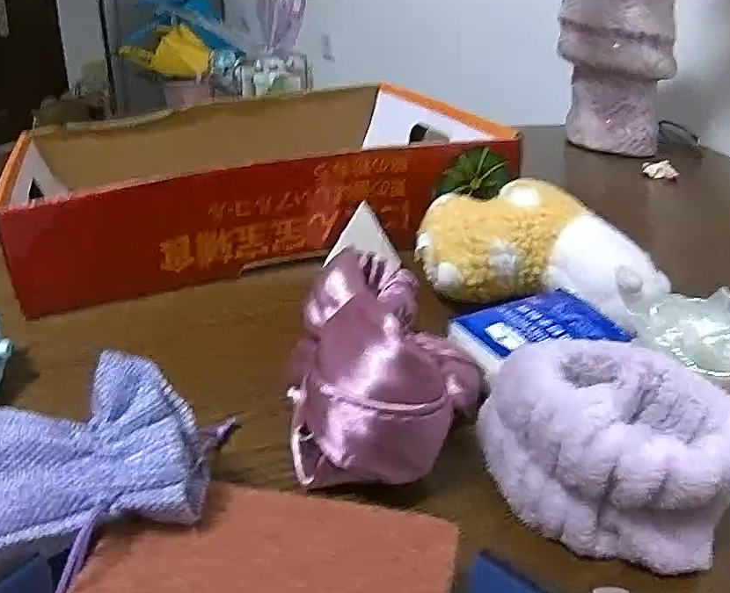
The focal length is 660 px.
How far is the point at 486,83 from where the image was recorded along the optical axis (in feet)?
4.191

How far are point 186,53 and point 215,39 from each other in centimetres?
12.6

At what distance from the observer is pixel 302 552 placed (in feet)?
0.530

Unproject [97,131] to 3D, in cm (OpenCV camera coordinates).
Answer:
(-22.4, -14.9, 52.3)

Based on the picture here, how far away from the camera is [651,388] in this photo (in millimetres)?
221

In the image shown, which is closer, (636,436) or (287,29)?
(636,436)

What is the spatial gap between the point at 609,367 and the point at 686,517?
0.060 m

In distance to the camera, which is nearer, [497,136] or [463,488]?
[463,488]

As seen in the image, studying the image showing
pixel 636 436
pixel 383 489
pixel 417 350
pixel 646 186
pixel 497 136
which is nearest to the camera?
pixel 636 436

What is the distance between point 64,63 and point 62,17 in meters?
0.352

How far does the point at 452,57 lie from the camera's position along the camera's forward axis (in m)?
1.366

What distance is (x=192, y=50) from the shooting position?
8.075 feet

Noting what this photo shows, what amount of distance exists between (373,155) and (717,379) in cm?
23.2

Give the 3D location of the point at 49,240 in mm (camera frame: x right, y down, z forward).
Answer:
(-169, -35, 329)

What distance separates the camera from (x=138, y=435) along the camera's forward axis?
0.172 meters

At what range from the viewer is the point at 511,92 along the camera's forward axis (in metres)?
1.211

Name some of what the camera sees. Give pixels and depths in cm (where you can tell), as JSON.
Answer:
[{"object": "lilac knit pouch", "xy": [54, 475], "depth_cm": 16.1}, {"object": "pink satin pouch", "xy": [362, 387], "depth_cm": 21.1}, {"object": "blue packet", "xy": [529, 326]}, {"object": "yellow-and-white plush", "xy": [529, 247], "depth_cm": 34.1}]

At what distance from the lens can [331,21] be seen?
1.866 m
